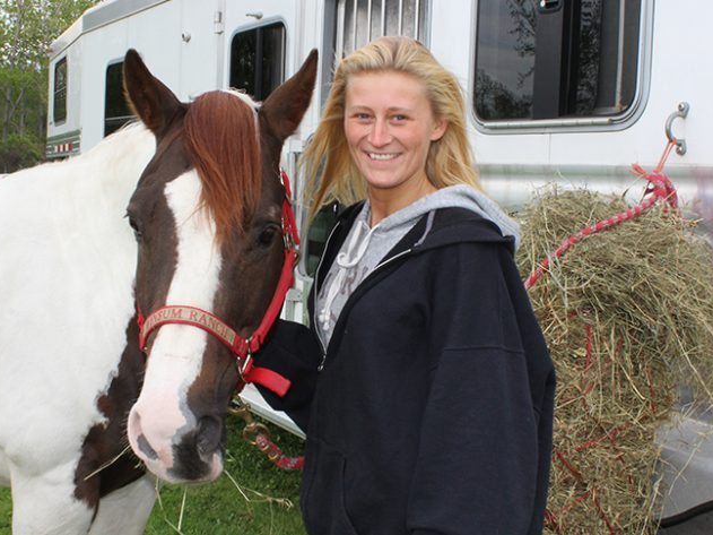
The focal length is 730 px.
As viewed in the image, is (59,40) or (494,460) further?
(59,40)

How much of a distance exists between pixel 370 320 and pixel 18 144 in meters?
45.4

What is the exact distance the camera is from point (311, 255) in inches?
164

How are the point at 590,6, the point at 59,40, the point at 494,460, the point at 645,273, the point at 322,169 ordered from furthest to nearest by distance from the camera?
1. the point at 59,40
2. the point at 590,6
3. the point at 645,273
4. the point at 322,169
5. the point at 494,460

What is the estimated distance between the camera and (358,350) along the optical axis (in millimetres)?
1426

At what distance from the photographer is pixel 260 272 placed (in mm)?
1779

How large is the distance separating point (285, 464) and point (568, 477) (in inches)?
38.3

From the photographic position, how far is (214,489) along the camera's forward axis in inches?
170

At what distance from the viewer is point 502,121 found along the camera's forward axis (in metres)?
3.21

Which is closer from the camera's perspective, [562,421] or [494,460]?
[494,460]

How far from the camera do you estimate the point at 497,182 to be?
3.24 m

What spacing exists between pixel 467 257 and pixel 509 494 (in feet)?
1.35

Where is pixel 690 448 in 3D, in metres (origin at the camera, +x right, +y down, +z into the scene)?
(1.15, 0.62, 2.56)

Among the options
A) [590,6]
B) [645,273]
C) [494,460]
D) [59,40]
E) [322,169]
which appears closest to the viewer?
[494,460]

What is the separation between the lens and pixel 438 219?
4.80 ft

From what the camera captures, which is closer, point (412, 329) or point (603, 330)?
point (412, 329)

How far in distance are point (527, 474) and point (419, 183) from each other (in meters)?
0.68

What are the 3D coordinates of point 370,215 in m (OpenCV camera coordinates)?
(0.03, -0.13, 1.85)

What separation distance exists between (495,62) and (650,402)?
1560 mm

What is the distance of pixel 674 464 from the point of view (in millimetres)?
2596

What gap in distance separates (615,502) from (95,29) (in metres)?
6.44

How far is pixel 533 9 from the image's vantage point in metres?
3.04

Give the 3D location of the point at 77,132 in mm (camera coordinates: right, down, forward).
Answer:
(-3118, -1502, 8093)
